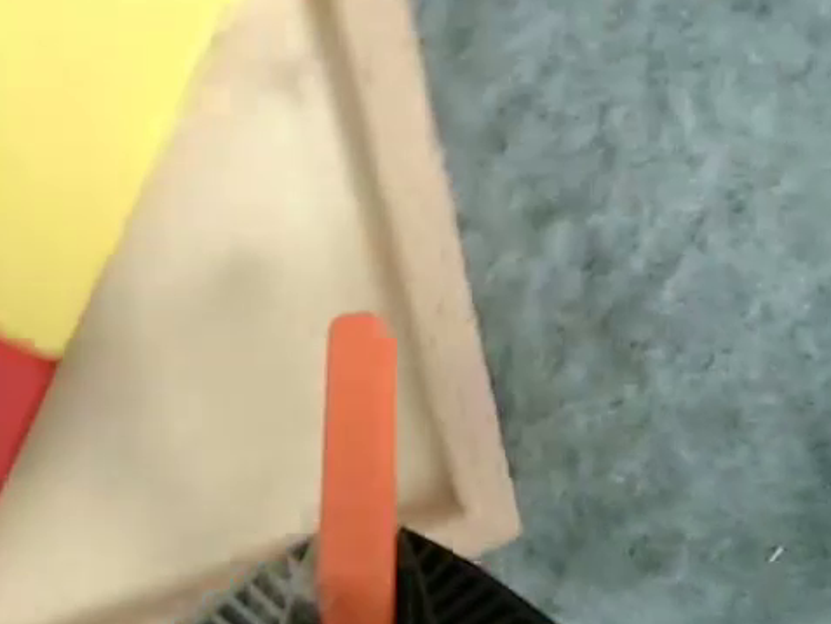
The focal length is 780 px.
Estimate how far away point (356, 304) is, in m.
0.134
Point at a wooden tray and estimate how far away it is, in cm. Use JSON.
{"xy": [295, 206], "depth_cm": 12.5}
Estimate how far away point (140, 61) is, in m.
0.109
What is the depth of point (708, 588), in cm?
19.3
